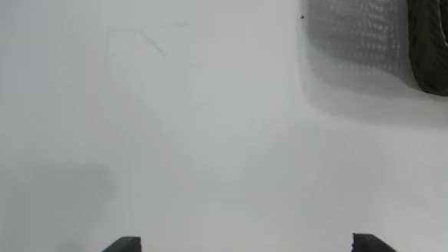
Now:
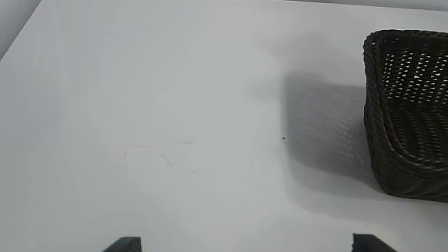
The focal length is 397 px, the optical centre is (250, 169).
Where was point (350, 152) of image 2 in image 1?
[384, 35]
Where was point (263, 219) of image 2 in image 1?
[274, 125]
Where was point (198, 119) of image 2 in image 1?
out of view
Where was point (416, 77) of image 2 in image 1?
out of view
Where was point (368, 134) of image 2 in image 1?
[410, 11]
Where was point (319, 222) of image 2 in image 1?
[339, 128]
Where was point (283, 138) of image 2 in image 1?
[302, 17]
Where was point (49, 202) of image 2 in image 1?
[20, 104]
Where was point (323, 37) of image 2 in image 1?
out of view
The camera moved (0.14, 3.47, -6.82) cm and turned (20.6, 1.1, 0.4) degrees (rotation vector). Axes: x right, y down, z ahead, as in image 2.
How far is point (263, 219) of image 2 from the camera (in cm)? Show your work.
In image 1: (274, 125)
Lens distortion: small
With the camera's turn undone = (274, 125) rotated by (-20.6, -1.1, -0.4) degrees = (267, 270)
Disparity in y = 270 - 219 = 51 px
Pixels from centre = 270 - 169 = 101 px
Depth = (focal length * move down - pixels from centre * move ahead) / disparity = (397 * 3.47 - 101 * (-6.82)) / 51 = (1377.59 - (-688.82)) / 51 = 2066.41 / 51 = 40.5 cm
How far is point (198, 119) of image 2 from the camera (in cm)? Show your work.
In image 1: out of view, so can't triangulate
Estimated depth ~ 48.1 cm
